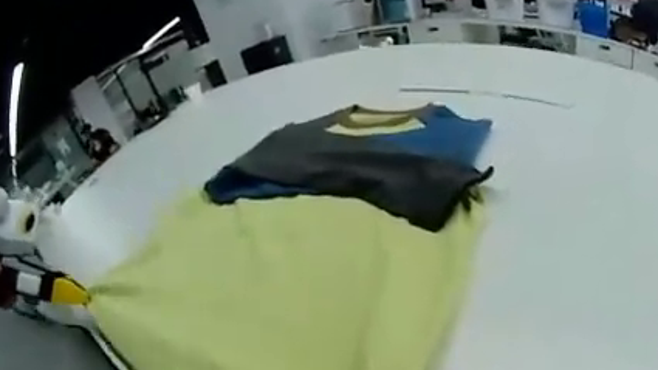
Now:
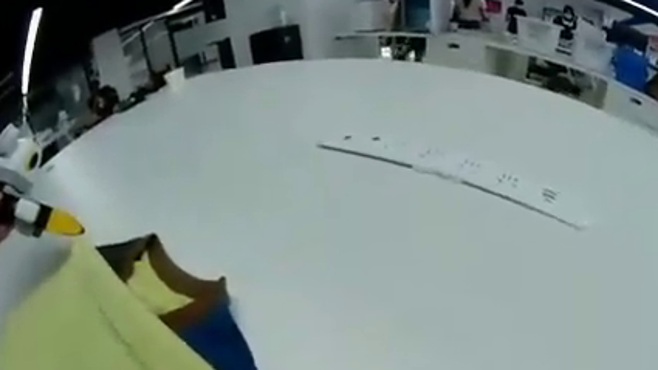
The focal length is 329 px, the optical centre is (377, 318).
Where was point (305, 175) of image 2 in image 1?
[405, 101]
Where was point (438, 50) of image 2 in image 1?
[420, 34]
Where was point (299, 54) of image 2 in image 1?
[290, 59]
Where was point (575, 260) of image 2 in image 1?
[574, 117]
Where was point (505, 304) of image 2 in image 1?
[547, 130]
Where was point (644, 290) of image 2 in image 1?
[617, 127]
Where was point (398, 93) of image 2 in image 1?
[427, 62]
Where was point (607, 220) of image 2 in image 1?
[587, 104]
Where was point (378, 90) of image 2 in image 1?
[410, 62]
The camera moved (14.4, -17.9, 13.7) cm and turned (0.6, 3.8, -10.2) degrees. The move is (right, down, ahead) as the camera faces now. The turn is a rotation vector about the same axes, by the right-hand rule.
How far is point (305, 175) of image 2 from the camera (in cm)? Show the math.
In image 1: (405, 101)
Lens distortion: too large to triangulate
Depth by eye ≈ 29.7 cm
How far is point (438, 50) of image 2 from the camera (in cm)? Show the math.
In image 1: (420, 34)
Lens distortion: too large to triangulate
Depth by eye ≈ 155.3 cm
